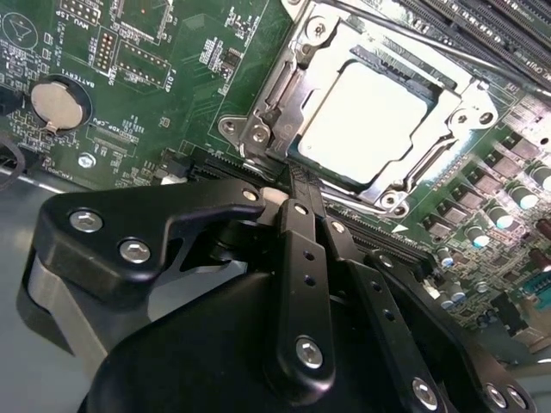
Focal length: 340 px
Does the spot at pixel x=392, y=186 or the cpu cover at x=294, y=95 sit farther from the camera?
the spot at pixel x=392, y=186
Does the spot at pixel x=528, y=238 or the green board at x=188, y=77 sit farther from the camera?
the spot at pixel x=528, y=238
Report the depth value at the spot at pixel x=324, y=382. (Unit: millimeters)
59 millimeters
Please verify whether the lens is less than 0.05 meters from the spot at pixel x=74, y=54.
no
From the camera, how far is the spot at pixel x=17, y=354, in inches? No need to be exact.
8 inches
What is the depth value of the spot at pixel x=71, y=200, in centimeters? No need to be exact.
7 centimeters
